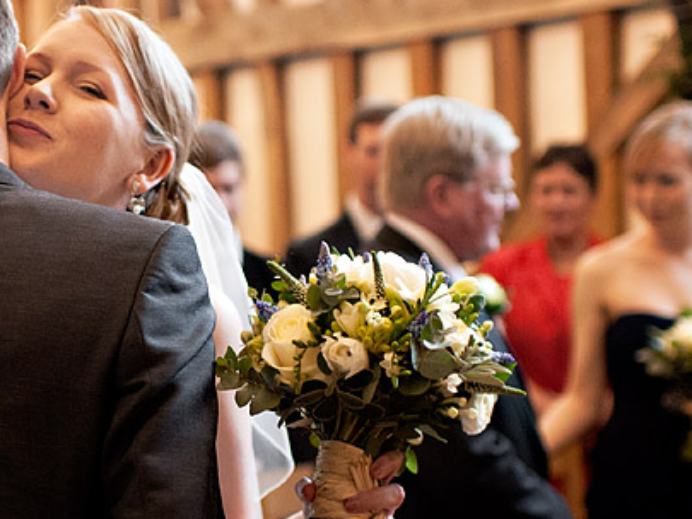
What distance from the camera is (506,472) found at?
97.2 inches

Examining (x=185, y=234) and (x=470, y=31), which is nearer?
(x=185, y=234)

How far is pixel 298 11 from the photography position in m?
6.92

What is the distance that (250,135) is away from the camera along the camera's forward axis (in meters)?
7.47

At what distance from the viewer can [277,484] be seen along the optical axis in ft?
6.94

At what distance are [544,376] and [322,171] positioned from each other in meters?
2.88

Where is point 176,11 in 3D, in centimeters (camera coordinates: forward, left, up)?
(773, 96, 142)

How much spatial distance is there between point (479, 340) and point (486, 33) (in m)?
4.59

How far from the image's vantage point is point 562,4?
18.9 ft

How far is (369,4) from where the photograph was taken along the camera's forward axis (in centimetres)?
656

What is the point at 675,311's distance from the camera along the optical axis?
344 cm

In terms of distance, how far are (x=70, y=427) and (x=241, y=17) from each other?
600cm

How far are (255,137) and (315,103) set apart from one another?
53cm

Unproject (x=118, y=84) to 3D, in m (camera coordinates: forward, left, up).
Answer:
(1.86, 0.31, 0.24)

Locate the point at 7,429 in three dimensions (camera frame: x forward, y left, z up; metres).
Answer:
(1.38, 0.35, -0.18)

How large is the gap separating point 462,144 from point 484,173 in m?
0.08

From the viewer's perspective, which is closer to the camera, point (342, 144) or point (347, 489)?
point (347, 489)

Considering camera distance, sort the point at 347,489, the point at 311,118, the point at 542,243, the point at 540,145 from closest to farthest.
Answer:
the point at 347,489
the point at 542,243
the point at 540,145
the point at 311,118

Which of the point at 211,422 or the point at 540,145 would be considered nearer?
the point at 211,422

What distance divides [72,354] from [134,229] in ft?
0.51

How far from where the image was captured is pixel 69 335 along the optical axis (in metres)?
1.38

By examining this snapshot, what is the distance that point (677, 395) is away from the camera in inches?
129

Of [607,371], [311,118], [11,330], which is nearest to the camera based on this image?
[11,330]
